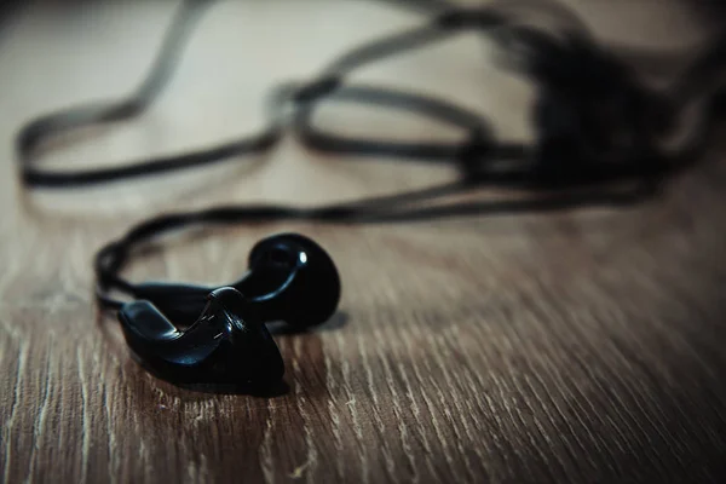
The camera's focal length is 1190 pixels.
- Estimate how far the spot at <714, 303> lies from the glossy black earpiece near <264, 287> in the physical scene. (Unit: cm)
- ~8.0 cm.
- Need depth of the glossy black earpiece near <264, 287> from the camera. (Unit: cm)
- ~18.2 cm.
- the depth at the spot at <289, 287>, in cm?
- ~17.8 cm.
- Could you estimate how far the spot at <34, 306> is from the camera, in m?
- ~0.192 m.
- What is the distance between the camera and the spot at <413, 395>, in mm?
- ~171 mm.
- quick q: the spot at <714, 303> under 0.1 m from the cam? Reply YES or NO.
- NO.
